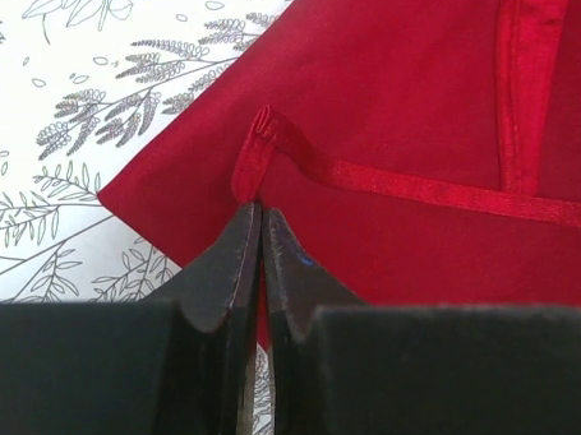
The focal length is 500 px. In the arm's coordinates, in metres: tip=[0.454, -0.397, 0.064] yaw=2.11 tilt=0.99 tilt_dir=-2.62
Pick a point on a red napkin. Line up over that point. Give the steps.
Red napkin: pixel (456, 116)
Where the gripper would land: (259, 218)
Gap right in the image ≈ 0.071 m
Gap up in the image ≈ 0.038 m
Image right, in the arm's axes = (cos(yaw), sin(yaw)) = (cos(2.11), sin(2.11)) = (-0.513, 0.858)
Image up, in the arm's axes = (-sin(yaw), cos(yaw)) = (-0.858, -0.513)
Move = gap right × image right + gap up × image up = 0.071 × (-0.513, 0.858) + 0.038 × (-0.858, -0.513) = (-0.069, 0.041) m
New position = tip + move = (0.454, -0.397) + (-0.069, 0.041) = (0.385, -0.356) m
Length of the move = √((-0.069)² + 0.041²) = 0.080 m
Lined up before moving (within 0.02 m)? 0.080 ≥ 0.02, so no
